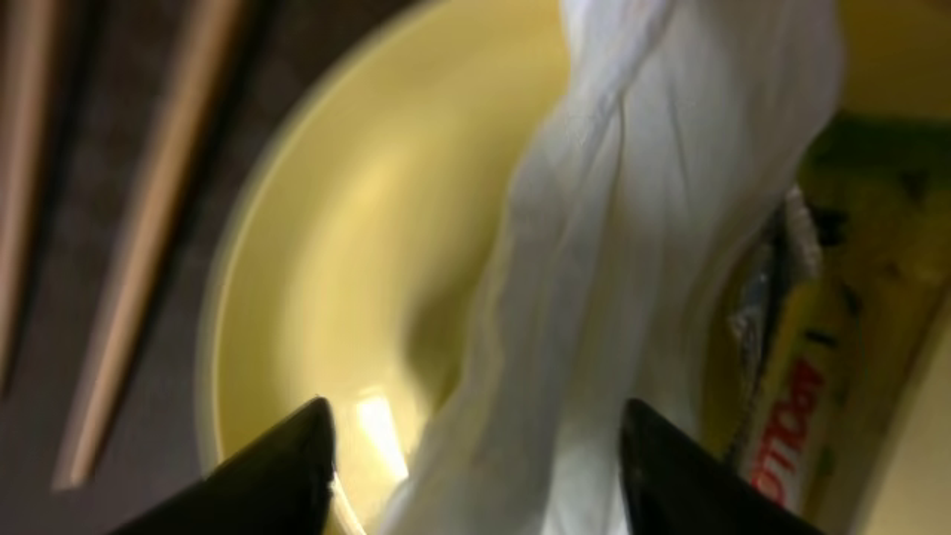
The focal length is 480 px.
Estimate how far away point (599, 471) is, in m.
0.098
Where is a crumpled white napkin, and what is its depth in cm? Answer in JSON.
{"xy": [624, 223], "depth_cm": 9.4}
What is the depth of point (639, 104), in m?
0.092
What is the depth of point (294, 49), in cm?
12.8
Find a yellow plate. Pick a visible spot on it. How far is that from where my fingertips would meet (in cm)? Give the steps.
Where the fingertips would meet: pixel (470, 442), depth ~ 9.5 cm
Yellow plate: pixel (372, 254), depth ~ 12.3 cm
Ahead = object depth - fingertip depth = 12.3 - 9.5 = 2.8 cm
Right of the fingertips ~ -2.5 cm
Down from the fingertips ~ -3.7 cm
Distance = sqrt(ahead**2 + right**2 + down**2) = sqrt(2.8**2 + (-2.5)**2 + (-3.7)**2) = 5.3 cm
